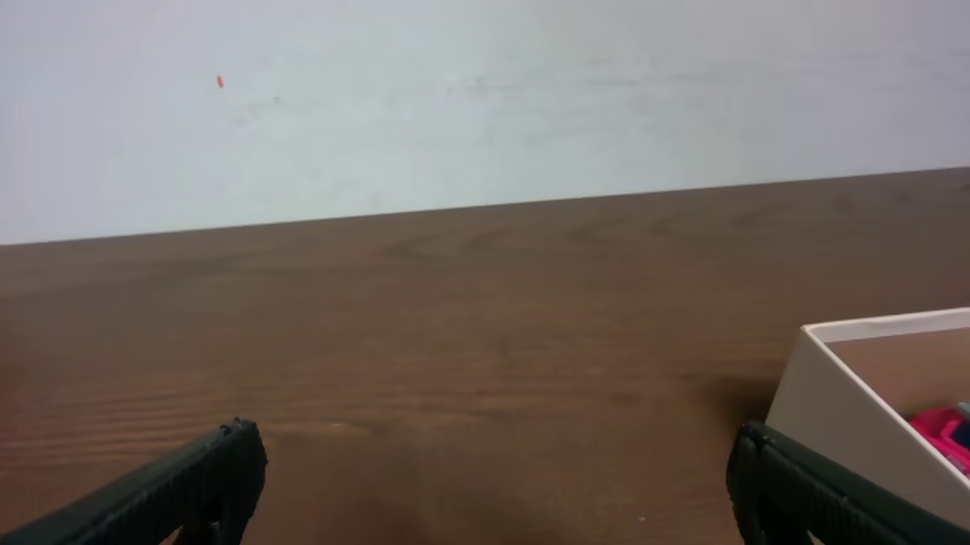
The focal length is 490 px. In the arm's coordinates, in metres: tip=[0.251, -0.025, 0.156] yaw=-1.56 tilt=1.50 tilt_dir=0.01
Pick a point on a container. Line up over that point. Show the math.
Container: at (849, 386)
Spot straight below the gripper: below the image
Gap right in the image ≈ 0.149 m
Gap up in the image ≈ 0.085 m
Image right, in the arm's axes = (cos(yaw), sin(yaw)) = (cos(-1.56), sin(-1.56)) = (0.011, -1.000)
Image up, in the arm's axes = (-sin(yaw), cos(yaw)) = (1.000, 0.011)
Move = gap right × image right + gap up × image up = 0.149 × (0.011, -1.000) + 0.085 × (1.000, 0.011) = (0.087, -0.148) m
Goal = tip + move = (0.251, -0.025) + (0.087, -0.148) = (0.338, -0.173) m
Distance to move = √(0.087² + (-0.148)²) = 0.172 m
Lined up before moving (within 0.02 m)? 0.172 ≥ 0.02, so no
